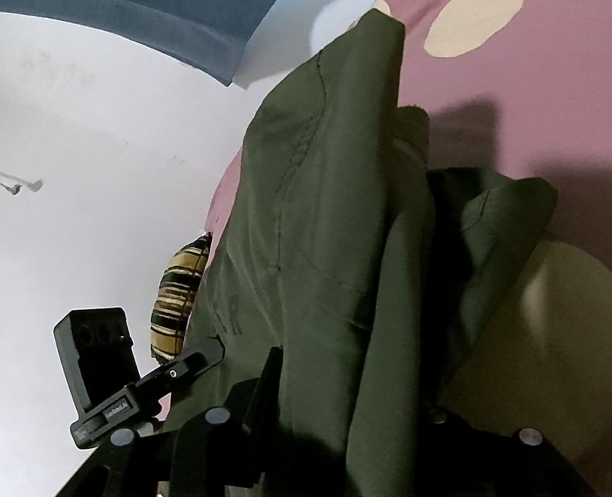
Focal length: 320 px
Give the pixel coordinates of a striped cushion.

x=179, y=298

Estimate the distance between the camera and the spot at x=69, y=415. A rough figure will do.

about 905 mm

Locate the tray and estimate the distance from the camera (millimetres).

I'd need a view that shows the tray, and this one doesn't.

